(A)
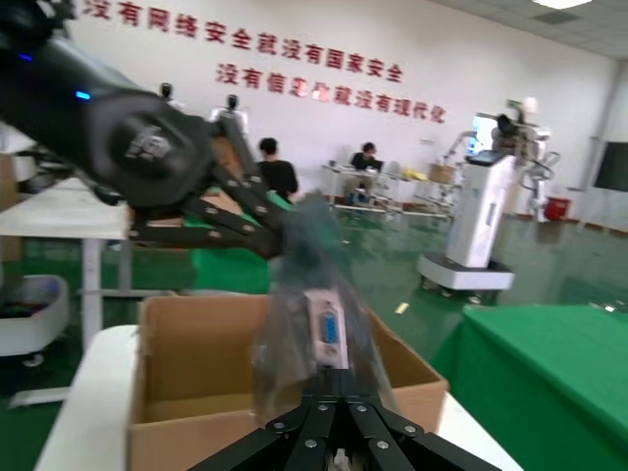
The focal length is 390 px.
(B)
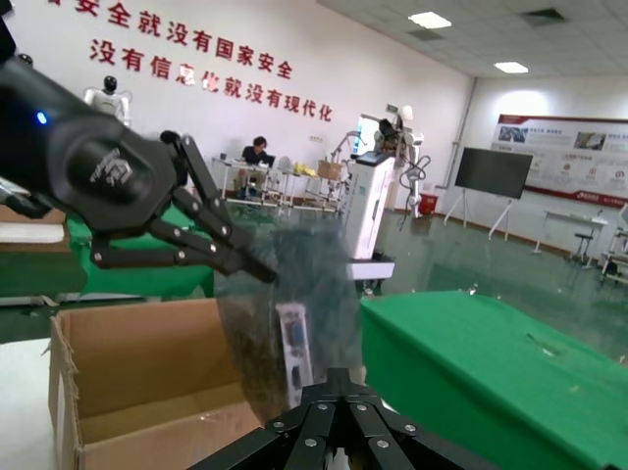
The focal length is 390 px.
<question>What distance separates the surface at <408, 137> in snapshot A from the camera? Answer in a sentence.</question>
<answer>The depth is 6.26 m.</answer>
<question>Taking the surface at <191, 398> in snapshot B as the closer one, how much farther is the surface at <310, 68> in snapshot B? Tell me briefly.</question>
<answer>Just about 5.71 m.</answer>
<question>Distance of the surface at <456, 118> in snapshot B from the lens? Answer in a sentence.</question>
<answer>It's about 8.07 m away.</answer>
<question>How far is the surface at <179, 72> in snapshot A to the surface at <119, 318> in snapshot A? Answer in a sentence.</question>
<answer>It's about 4.41 m.</answer>
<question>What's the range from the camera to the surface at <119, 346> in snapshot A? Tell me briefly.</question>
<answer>0.68 m from the camera.</answer>
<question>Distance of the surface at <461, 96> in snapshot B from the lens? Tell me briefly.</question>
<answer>Approximately 8.00 m.</answer>
